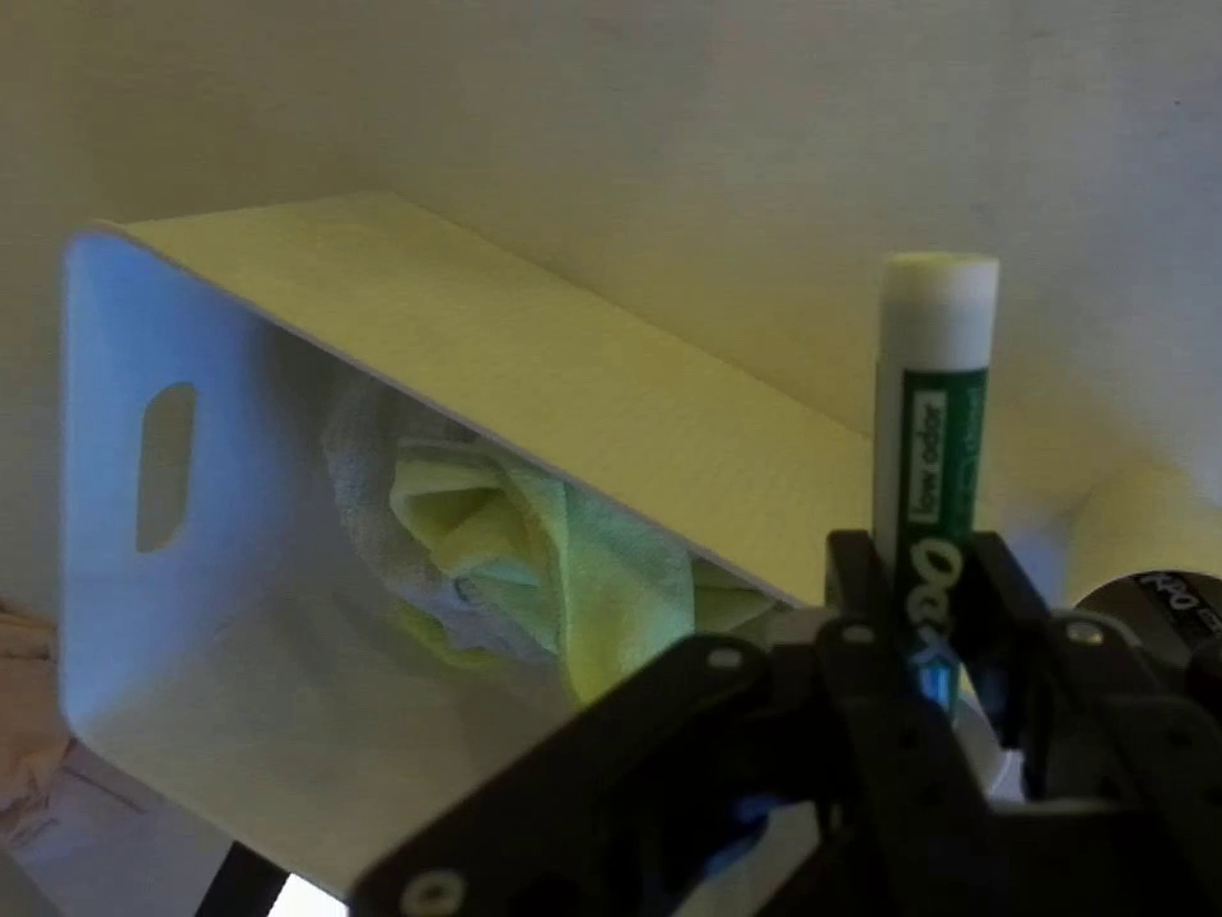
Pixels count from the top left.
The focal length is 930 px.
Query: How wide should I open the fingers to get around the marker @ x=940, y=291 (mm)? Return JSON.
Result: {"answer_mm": 17}
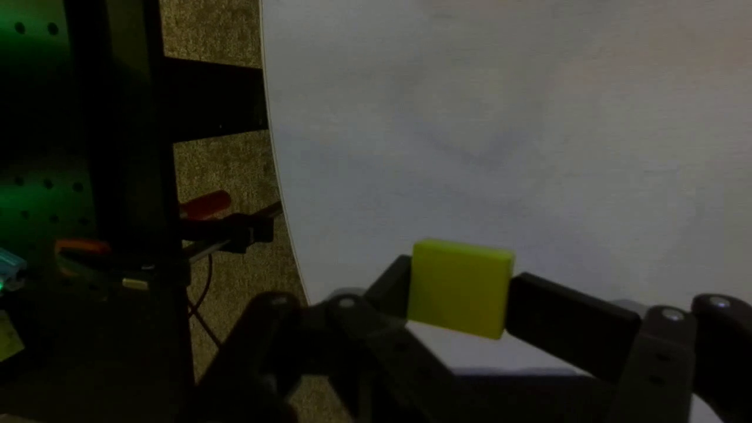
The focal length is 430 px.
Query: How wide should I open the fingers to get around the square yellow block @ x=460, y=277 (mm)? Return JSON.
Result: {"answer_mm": 32}
